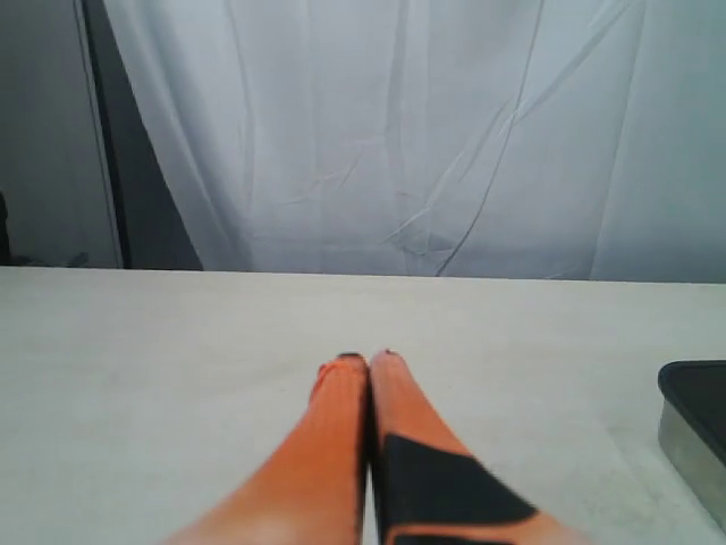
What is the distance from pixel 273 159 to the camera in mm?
754

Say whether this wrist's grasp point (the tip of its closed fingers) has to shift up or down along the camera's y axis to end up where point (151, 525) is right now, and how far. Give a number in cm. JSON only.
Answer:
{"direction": "down", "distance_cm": 15.8}

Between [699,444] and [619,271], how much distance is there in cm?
45.6

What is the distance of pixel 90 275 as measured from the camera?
70.3 cm

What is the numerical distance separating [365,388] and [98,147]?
2.902 ft

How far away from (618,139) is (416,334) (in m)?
0.387

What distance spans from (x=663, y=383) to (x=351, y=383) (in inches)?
17.37

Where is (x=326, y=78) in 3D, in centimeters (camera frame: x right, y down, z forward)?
(-4.5, -21.2, 71.0)

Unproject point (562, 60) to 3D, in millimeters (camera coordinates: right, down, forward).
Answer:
(250, -232, 704)

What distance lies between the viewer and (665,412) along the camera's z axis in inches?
17.58

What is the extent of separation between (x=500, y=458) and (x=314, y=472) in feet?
1.399

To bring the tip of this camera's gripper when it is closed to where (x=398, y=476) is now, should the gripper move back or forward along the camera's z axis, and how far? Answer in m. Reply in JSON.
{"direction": "back", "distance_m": 0.047}

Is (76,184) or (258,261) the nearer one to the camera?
(258,261)

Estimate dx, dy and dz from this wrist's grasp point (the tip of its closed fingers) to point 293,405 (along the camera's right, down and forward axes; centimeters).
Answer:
(-6.3, 11.0, 37.9)

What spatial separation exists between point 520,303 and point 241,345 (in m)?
0.340

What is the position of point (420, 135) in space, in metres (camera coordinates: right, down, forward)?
(0.078, -0.147, 0.742)

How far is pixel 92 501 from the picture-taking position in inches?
15.71

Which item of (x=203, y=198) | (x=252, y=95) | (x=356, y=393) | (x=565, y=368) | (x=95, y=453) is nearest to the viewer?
(x=356, y=393)

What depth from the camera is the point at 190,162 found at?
77.5 centimetres

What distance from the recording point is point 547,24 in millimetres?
687

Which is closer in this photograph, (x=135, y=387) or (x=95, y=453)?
(x=95, y=453)

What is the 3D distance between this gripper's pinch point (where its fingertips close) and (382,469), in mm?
37

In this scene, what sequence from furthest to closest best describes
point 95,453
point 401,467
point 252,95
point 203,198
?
point 203,198 → point 252,95 → point 95,453 → point 401,467

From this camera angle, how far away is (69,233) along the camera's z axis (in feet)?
3.028

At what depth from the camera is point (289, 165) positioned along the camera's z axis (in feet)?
2.484

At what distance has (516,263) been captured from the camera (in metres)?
0.820
